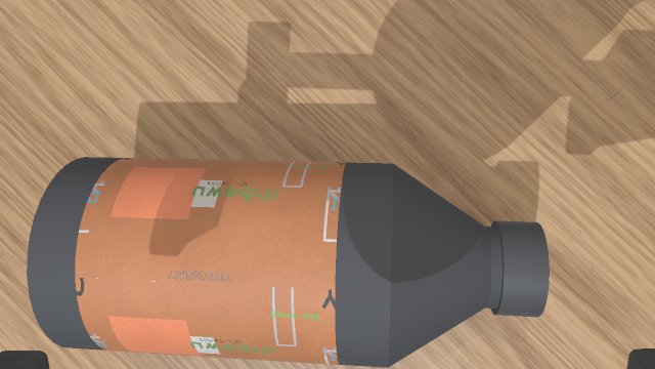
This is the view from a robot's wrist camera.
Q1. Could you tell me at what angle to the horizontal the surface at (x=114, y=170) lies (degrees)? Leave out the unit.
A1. 61

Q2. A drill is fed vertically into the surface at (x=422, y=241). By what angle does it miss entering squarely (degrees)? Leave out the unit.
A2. 39

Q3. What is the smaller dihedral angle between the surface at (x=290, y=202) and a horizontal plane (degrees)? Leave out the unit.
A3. 41

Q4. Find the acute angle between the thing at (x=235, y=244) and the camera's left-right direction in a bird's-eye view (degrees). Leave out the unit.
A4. 1

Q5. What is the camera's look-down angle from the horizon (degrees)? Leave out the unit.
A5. 83

